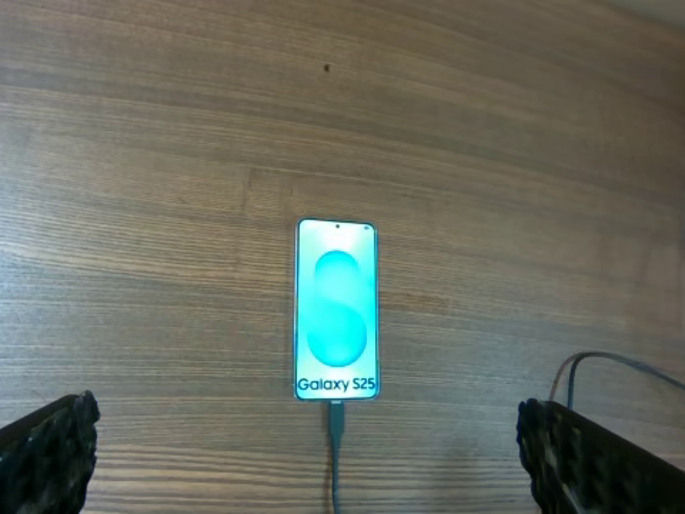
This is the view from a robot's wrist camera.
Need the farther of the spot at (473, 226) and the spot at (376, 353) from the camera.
the spot at (473, 226)

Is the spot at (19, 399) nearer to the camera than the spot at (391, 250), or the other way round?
the spot at (19, 399)

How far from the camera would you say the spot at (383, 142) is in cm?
42.8 cm

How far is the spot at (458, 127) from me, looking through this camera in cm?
46.0 cm

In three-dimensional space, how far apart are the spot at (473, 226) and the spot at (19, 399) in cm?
39.1 cm

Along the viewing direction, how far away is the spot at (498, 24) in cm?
50.3 cm

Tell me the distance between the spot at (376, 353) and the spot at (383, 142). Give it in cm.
19.0 cm

